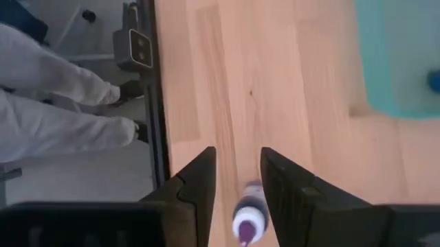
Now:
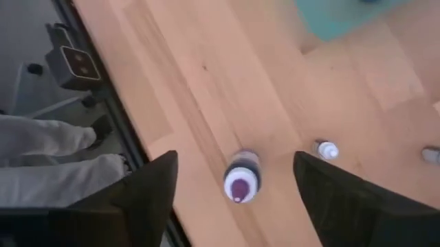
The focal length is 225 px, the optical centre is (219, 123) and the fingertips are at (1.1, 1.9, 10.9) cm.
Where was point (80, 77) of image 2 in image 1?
[136, 62]
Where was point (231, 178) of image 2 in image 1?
[242, 217]
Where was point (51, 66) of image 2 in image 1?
[115, 42]
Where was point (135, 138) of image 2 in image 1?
[163, 129]
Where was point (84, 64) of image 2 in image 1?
[144, 50]
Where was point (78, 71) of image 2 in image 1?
[136, 55]
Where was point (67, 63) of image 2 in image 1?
[130, 46]
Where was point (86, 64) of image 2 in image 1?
[145, 50]
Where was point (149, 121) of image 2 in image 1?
[181, 121]
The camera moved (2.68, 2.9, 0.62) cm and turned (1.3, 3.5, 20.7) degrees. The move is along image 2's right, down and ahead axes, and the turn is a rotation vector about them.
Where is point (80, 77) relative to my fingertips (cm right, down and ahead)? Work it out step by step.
In image 1: (136, 62)
Lens distortion: small
With the camera's turn undone = (136, 62) rotated by (-1.3, -3.5, -20.7) degrees = (105, 102)
Shift in x = 105 - 80 = 25 px
Pixels from centre = 105 - 219 = -114 px
Depth = (focal length * move right - pixels from centre * move ahead) / shift = (225 * 2.68 - (-114) * 0.62) / 25 = (603 - (-70.68)) / 25 = 673.68 / 25 = 26.9 cm
Right of the camera ≈ -16.8 cm
Down from the camera ≈ -5.7 cm
From the fingertips = (right, down, depth) - fingertips = (-16.8, -5.7, 26.9) - (1.1, 1.9, 10.9) = (-17.9, -7.6, 16.0) cm
If I closed now, would that point be between the fingertips? no
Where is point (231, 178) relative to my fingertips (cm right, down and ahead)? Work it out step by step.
In image 1: (242, 217)
Lens distortion: small
With the camera's turn undone = (242, 217) rotated by (-1.3, -3.5, -20.7) degrees = (261, 210)
Shift in y = 210 - 178 = 32 px
Pixels from centre = 210 - 123 = 87 px
Depth = (focal length * move down - pixels from centre * move ahead) / shift = (225 * 2.9 - 87 * 0.62) / 32 = (652.5 - 53.94) / 32 = 598.56 / 32 = 18.7 cm
Right of the camera = (x - centre x) * depth / focal length = (231 - 219) * 18.7 / 225 = 1.0 cm
Down from the camera = (y - centre y) * depth / focal length = (178 - 123) * 18.7 / 225 = 4.6 cm
From the fingertips = (right, down, depth) - fingertips = (1.0, 4.6, 18.7) - (1.1, 1.9, 10.9) = (-0.1, 2.7, 7.8) cm
If I closed now, would that point be between the fingertips? no
